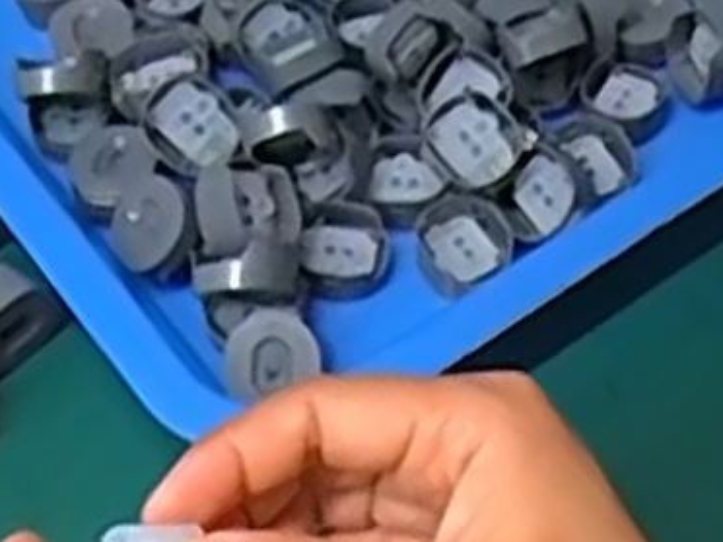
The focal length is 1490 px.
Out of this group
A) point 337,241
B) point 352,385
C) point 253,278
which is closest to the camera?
point 352,385

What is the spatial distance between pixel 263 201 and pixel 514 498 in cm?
14.7

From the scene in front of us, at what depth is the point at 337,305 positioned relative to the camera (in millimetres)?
416

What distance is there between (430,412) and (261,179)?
0.13 metres

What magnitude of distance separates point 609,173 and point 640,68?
43 millimetres

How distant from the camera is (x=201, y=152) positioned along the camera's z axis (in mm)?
433

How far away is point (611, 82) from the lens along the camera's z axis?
1.475 ft

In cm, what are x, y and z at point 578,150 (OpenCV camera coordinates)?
(6.4, -3.6, 43.9)

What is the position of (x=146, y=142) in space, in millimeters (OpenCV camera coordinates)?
(-61, -36, 433)

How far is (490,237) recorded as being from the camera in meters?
0.42

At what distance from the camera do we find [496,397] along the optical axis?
296mm

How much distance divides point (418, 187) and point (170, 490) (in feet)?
0.52

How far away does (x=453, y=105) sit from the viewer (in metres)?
0.42

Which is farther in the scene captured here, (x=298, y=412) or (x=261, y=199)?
(x=261, y=199)

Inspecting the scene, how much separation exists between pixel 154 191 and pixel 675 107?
15.9cm

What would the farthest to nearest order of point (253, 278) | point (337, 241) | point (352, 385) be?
point (337, 241), point (253, 278), point (352, 385)

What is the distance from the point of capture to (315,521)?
1.078ft

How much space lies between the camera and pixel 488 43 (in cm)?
43.6

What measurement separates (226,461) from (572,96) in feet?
0.63

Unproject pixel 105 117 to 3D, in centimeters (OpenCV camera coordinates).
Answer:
(-7.5, -4.5, 44.9)

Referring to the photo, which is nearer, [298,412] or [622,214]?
[298,412]

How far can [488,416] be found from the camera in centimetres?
29.4
